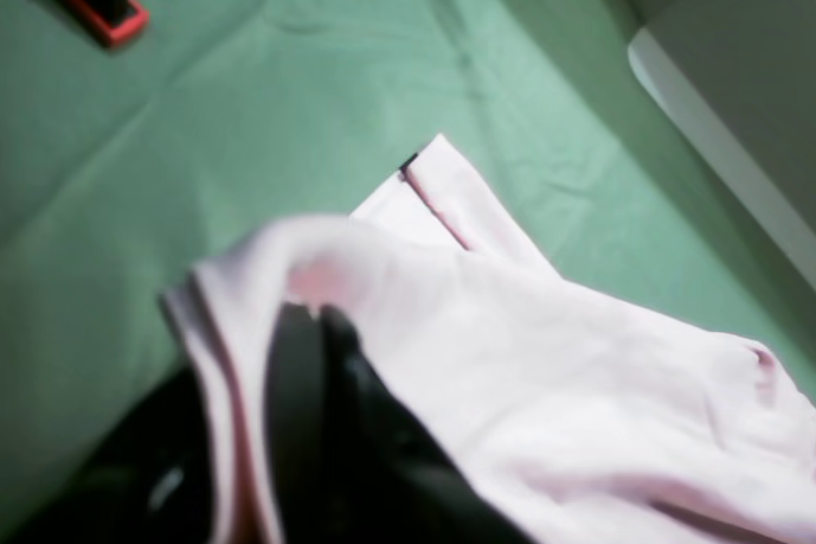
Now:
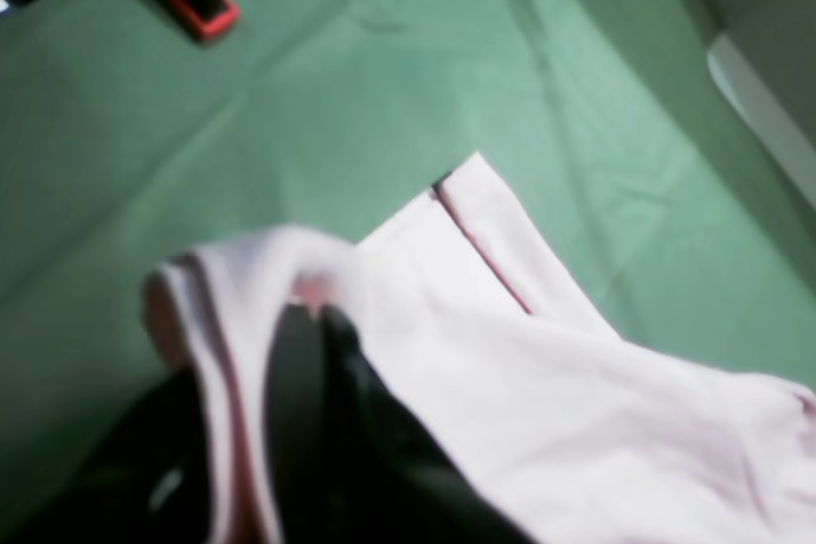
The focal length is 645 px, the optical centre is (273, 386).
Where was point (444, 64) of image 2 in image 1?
[364, 64]
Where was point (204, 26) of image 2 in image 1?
[111, 31]
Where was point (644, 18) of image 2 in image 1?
[566, 14]
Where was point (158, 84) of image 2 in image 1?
[64, 92]
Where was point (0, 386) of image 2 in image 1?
out of view
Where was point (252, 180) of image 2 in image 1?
[167, 188]
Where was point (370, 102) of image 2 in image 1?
[288, 104]
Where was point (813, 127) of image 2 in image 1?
[734, 118]
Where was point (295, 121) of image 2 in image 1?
[210, 126]
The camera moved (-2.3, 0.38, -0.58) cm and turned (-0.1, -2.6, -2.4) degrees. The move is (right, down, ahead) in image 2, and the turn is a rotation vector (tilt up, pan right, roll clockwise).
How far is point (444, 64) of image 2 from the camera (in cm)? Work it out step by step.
Same point in image 1: (364, 64)
Lens distortion: small
Without the rotation = (364, 64) rotated by (0.1, 2.6, 2.4) degrees = (408, 65)
Parallax in x = 408 - 444 = -36 px
Pixels from centre = 408 - 273 = 135 px
Depth = (focal length × move right - pixels from centre × move ahead) / parallax = (645 × (-2.3) - 135 × (-0.58)) / (-36) = (-1483.5 - (-78.3)) / (-36) = -1405.2 / (-36) = 39.0 cm
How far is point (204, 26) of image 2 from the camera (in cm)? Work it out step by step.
Same point in image 1: (111, 31)
Lens distortion: small
Without the rotation = (111, 31) rotated by (0.1, 2.6, 2.4) degrees = (156, 27)
Parallax in x = 156 - 204 = -48 px
Pixels from centre = 156 - 273 = -117 px
Depth = (focal length × move right - pixels from centre × move ahead) / parallax = (645 × (-2.3) - (-117) × (-0.58)) / (-48) = (-1483.5 - 67.86) / (-48) = -1551.36 / (-48) = 32.3 cm
